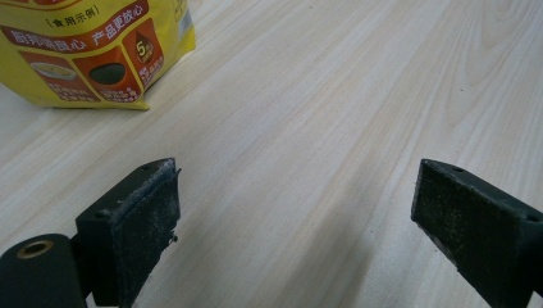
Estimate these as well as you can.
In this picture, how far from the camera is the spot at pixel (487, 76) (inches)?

6.8 inches.

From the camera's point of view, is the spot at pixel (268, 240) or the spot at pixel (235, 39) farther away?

The spot at pixel (235, 39).

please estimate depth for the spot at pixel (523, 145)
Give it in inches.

5.8 inches.

